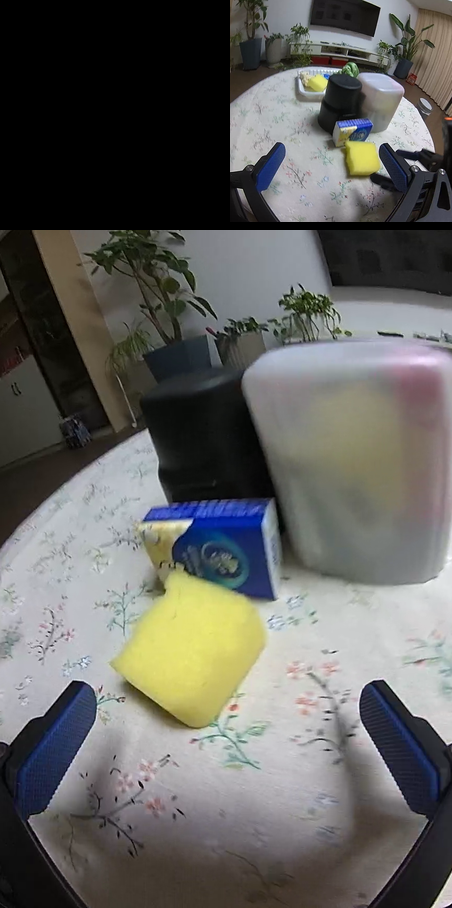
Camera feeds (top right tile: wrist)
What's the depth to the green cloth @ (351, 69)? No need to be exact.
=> 395 mm
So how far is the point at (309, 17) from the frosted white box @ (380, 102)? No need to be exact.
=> 2121 mm
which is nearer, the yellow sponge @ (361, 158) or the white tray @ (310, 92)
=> The yellow sponge
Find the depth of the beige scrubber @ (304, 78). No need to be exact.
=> 352 mm
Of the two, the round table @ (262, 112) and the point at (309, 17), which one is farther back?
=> The point at (309, 17)
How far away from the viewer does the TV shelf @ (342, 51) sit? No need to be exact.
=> 1979 mm
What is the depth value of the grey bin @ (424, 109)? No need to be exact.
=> 967 mm
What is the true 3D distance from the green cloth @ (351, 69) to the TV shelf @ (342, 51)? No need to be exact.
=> 1874 mm
